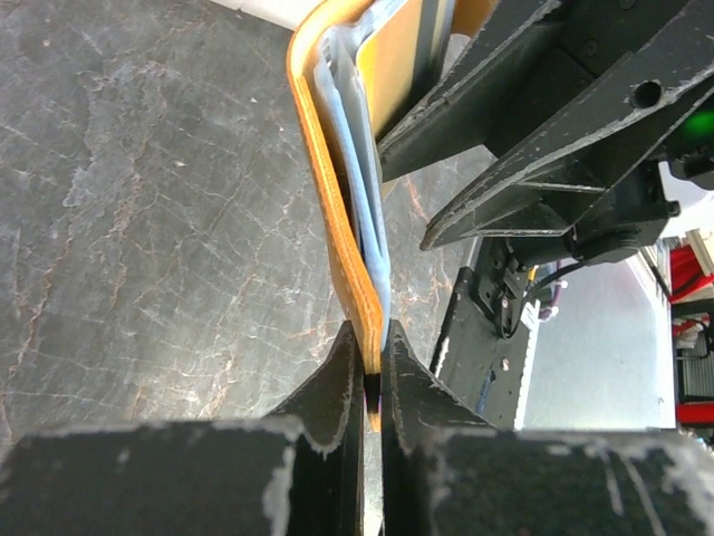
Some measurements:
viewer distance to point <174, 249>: 24.6 centimetres
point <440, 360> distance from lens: 37.6 centimetres
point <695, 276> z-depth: 134.5 centimetres
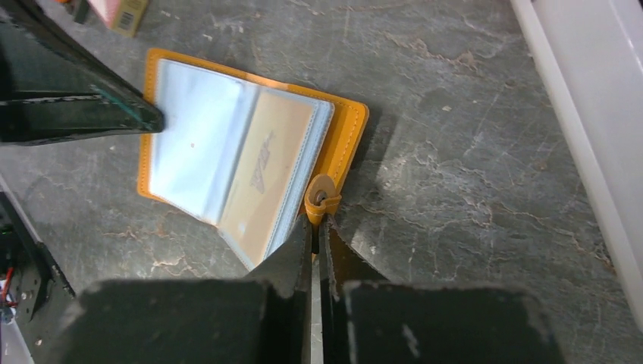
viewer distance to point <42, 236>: 38.4 centimetres
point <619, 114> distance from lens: 8.5 centimetres
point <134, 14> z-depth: 27.8 centimetres
